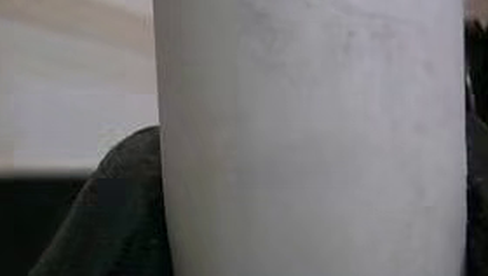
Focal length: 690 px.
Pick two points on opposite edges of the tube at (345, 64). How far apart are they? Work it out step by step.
Real span ≈ 2.9 cm
Endpoints: (159, 69), (462, 62)
Span in the image = √((462 − 159)² + (69 − 62)²) = 303 px
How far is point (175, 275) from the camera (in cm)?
6.6
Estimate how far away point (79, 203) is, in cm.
7.1
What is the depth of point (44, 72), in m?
0.19
